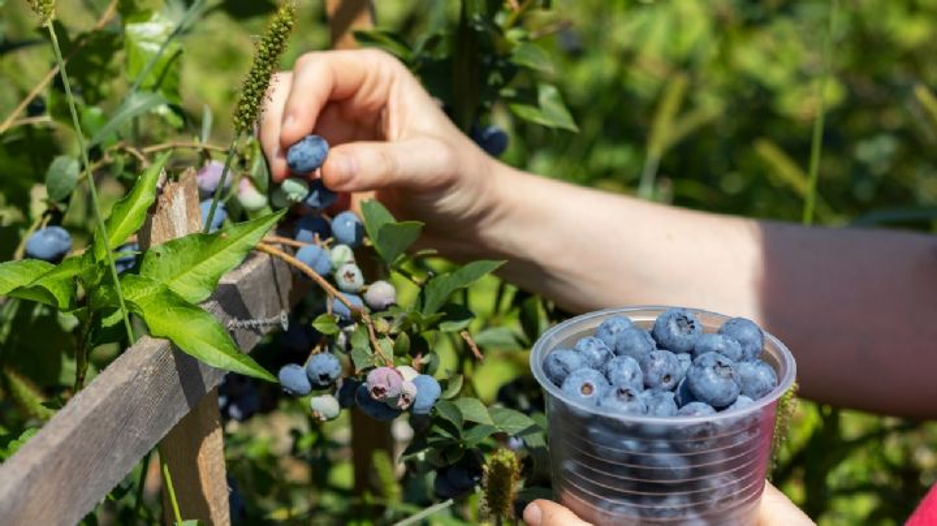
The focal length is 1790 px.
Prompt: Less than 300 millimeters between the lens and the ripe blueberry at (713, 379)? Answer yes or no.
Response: no

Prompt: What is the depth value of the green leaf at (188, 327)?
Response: 25.9 inches

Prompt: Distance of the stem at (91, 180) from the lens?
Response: 25.3 inches

